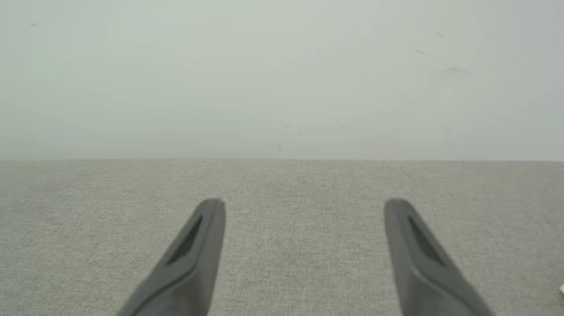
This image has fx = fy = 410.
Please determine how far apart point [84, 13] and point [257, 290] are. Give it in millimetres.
558 mm
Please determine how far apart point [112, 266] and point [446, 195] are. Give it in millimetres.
324 mm
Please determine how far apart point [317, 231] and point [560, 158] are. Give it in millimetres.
486 mm
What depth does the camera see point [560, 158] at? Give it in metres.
0.615 m
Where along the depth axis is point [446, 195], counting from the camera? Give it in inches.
15.9 in
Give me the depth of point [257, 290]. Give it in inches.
11.9 in
